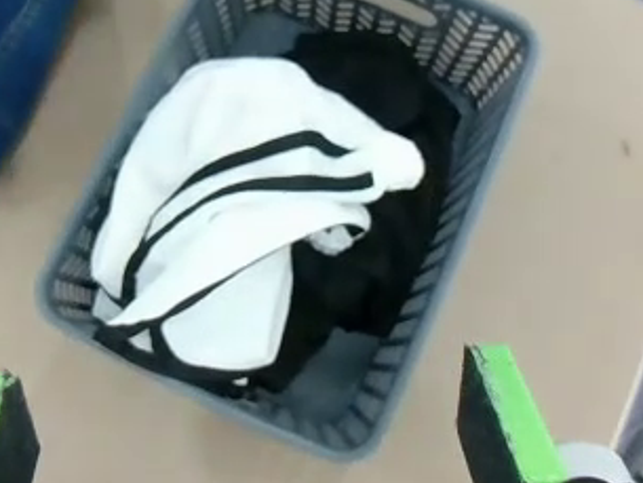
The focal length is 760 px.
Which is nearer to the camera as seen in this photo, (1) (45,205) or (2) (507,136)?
(2) (507,136)

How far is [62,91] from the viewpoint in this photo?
0.587 m

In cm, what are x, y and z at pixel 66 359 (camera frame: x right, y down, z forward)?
(-19.1, 9.1, 55.3)

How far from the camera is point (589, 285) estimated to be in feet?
1.907

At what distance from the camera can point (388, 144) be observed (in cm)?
45.1

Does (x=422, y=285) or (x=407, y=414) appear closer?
(x=422, y=285)

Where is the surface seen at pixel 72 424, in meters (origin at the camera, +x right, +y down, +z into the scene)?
(-0.185, 0.140, 0.545)

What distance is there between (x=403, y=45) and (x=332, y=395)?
259 mm

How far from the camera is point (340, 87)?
0.520 m

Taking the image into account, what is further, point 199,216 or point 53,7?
point 53,7

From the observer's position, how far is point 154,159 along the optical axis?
1.490ft

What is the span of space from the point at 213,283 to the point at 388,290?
0.155 metres

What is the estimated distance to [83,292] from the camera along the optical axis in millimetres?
499

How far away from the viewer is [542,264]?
0.582 metres

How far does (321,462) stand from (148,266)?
214mm

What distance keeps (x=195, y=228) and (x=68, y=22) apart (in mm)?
297

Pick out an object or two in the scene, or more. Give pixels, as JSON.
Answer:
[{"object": "black garment", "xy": [380, 114]}]

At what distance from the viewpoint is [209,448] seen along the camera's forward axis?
54.8cm
